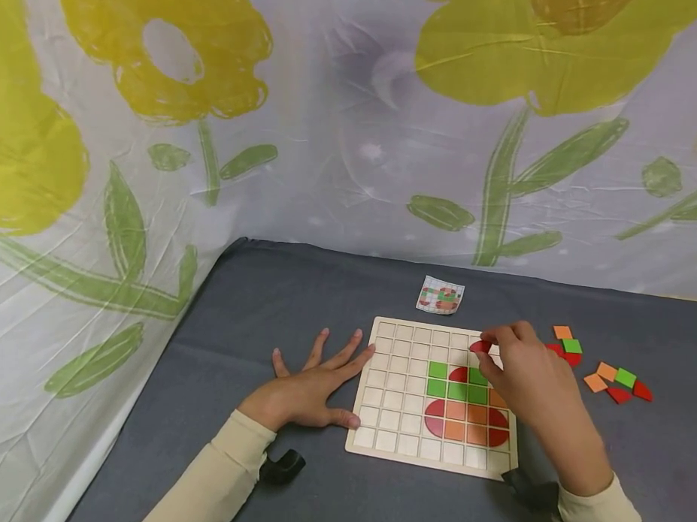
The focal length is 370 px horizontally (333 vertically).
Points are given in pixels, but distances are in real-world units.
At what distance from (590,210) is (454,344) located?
293mm

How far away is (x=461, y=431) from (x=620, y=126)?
454mm

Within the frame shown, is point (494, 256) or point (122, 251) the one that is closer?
point (122, 251)

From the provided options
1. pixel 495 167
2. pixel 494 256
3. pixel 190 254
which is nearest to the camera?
pixel 495 167

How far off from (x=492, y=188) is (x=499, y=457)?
39.2cm

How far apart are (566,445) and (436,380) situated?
0.733 ft

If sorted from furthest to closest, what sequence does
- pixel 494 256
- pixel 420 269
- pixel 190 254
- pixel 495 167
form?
pixel 420 269 → pixel 494 256 → pixel 190 254 → pixel 495 167

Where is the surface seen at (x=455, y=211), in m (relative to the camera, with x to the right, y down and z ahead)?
(0.156, -0.081, 0.522)

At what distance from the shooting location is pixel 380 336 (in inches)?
22.98

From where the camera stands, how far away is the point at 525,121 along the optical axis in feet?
1.196

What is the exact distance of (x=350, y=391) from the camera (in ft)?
1.698

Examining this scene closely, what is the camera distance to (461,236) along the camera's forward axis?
0.586 metres

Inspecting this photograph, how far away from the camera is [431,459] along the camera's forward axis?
1.520ft

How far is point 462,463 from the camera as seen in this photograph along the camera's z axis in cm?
45.9

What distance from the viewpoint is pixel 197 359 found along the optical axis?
57.8 cm

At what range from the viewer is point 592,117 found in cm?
36.2

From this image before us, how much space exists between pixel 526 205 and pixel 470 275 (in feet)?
0.648

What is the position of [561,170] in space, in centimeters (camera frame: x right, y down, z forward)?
(26.6, -12.6, 43.6)

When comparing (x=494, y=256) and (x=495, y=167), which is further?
(x=494, y=256)

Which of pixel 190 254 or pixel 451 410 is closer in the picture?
pixel 451 410

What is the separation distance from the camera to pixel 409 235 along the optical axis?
606 mm

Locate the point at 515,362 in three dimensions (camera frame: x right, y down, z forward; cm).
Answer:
(18.2, 12.3, 38.2)

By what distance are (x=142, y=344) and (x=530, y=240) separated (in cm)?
57.8
